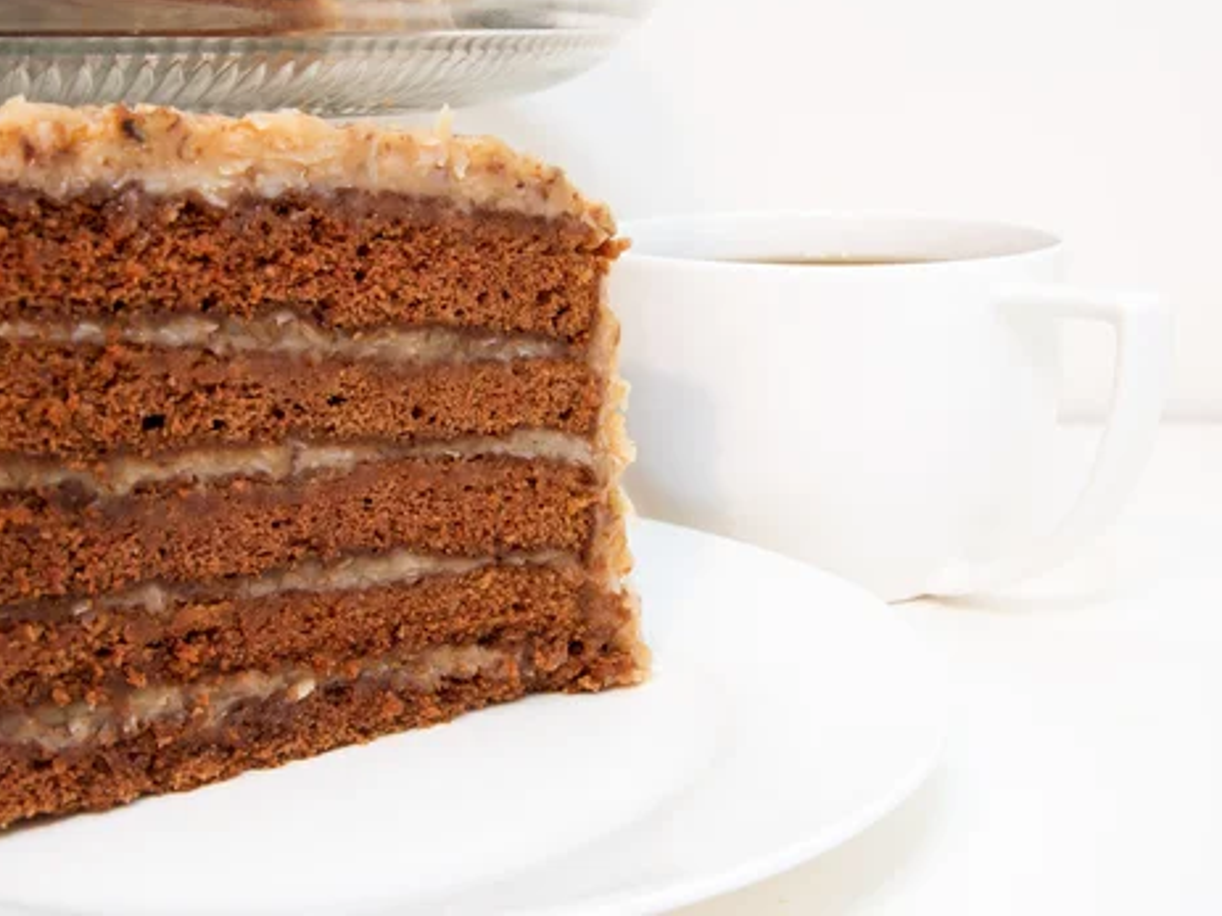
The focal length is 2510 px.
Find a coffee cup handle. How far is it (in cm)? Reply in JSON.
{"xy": [1115, 439], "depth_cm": 44.8}
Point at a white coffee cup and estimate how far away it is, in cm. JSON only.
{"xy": [872, 389], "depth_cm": 45.3}
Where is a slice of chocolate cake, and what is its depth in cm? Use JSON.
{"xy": [259, 452], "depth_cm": 40.1}
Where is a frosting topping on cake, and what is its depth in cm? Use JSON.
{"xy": [259, 162], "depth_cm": 38.8}
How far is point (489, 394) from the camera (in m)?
0.416
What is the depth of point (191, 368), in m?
0.390
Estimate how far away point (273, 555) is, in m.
0.405
